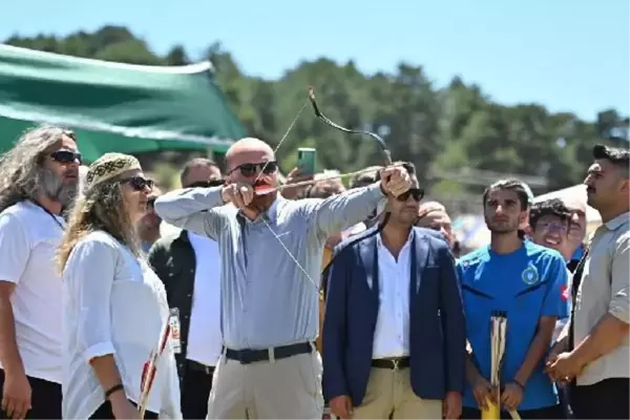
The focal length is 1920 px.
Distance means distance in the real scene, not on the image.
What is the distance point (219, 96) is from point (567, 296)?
5825 mm

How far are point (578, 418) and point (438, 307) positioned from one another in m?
0.99

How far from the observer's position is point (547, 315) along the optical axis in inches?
398

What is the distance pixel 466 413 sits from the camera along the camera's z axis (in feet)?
33.8

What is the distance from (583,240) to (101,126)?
3.46 meters

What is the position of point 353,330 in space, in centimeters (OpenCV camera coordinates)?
(20, 62, 980)

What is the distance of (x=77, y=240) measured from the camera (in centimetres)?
745

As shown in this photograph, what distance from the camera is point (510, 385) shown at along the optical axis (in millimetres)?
9827

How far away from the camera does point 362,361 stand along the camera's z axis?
31.8ft

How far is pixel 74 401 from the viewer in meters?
7.21

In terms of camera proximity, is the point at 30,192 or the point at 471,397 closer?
the point at 30,192

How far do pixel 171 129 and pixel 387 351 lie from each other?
4.83 meters

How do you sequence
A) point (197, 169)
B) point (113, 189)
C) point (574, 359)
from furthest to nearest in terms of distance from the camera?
point (197, 169), point (574, 359), point (113, 189)

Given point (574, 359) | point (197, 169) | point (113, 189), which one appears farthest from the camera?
point (197, 169)

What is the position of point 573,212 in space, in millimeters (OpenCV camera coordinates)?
(1691, 17, 12511)

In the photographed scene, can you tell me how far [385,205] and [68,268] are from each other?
90.2 inches

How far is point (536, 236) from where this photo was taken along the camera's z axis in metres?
12.2

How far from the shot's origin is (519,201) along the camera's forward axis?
34.4ft

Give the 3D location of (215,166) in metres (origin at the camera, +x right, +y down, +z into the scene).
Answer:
(-0.70, -0.31, 13.49)

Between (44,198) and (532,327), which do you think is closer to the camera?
(44,198)

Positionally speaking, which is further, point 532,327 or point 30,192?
point 532,327

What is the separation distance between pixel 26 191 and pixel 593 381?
280 cm

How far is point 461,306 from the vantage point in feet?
32.1
